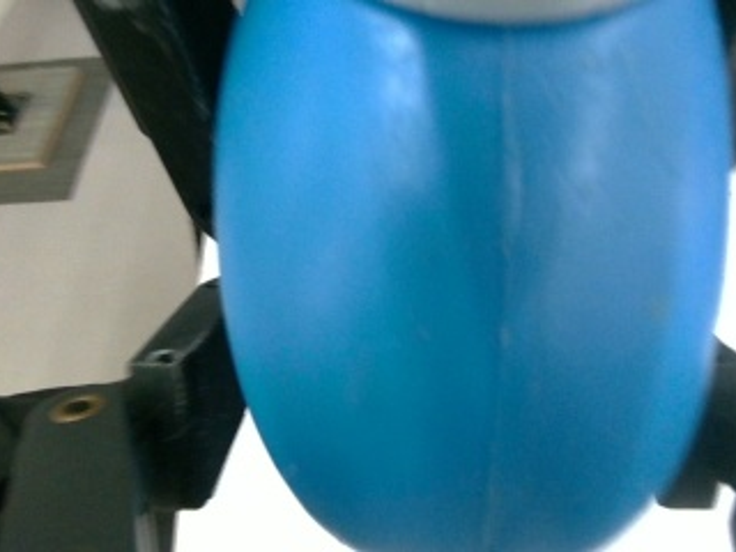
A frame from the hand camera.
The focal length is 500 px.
- depth from camera for pixel [592, 385]
a) 5 centimetres
b) 2 centimetres
c) 4 centimetres
- a
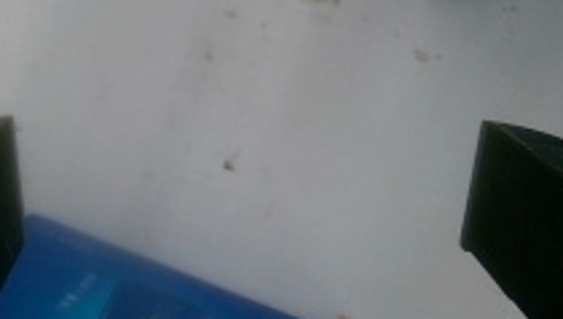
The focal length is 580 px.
- depth from camera for pixel [167, 44]
a) 57 centimetres
b) 39 centimetres
- b
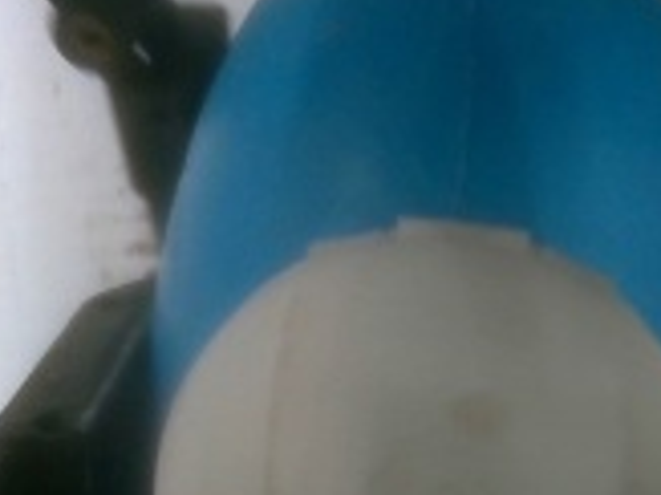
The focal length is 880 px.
- depth from camera for pixel [456, 62]
a) 8 centimetres
b) 16 centimetres
c) 24 centimetres
d) 11 centimetres
- a
